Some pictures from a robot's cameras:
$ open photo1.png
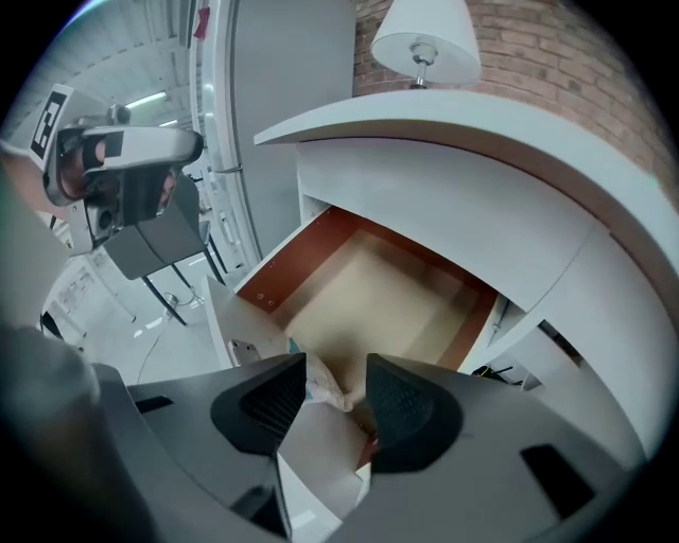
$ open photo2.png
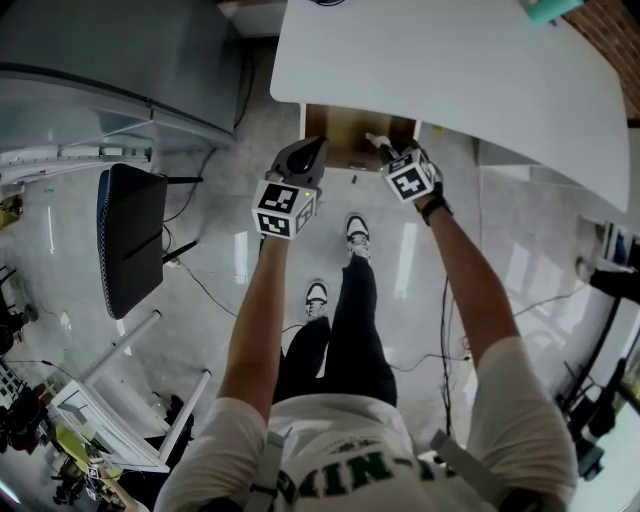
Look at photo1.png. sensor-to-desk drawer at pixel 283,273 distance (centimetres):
26
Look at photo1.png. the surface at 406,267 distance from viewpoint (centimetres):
28
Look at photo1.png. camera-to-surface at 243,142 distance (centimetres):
36
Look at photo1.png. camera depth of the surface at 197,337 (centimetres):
102
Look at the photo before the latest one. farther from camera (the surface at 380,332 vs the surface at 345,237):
surface at 345,237
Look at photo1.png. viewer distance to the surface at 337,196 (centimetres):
19
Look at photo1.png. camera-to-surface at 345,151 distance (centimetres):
15
